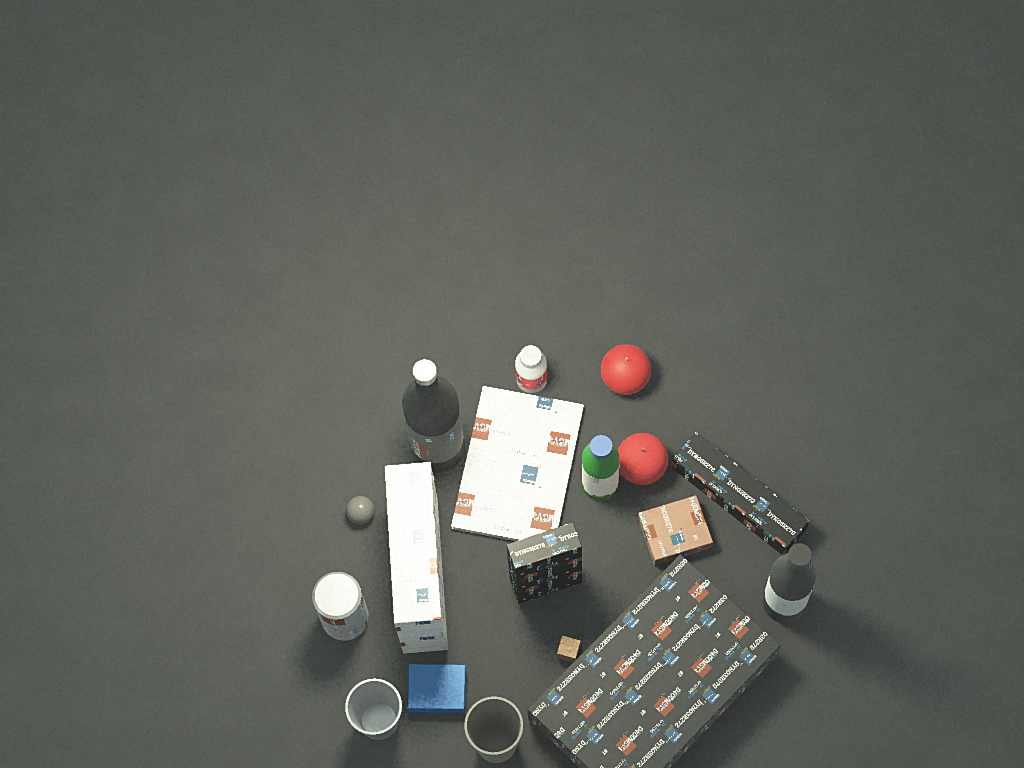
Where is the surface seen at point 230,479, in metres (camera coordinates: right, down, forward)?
(-0.402, 0.136, 3.144)

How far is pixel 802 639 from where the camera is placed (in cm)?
303.7

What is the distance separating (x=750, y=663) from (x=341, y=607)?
21.85 inches

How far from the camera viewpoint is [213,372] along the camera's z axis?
320.4 centimetres

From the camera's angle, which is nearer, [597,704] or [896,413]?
[597,704]

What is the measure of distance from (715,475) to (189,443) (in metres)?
0.754

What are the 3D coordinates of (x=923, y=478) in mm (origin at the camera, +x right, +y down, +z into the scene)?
(582, 134, 3116)

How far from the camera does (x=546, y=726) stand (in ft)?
9.660

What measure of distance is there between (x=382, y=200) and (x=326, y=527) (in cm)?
51.5

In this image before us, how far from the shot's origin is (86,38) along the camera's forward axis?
3.409m

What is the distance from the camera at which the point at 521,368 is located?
10.220ft

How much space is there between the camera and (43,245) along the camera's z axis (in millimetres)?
3284

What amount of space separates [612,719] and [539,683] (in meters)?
0.131

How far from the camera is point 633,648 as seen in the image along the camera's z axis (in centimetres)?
297.9

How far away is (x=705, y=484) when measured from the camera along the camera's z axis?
307.9 centimetres

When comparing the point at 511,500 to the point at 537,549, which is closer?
the point at 537,549

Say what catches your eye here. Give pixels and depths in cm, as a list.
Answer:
- bottle (789, 585): 290.1 cm
- cup (494, 728): 300.1 cm
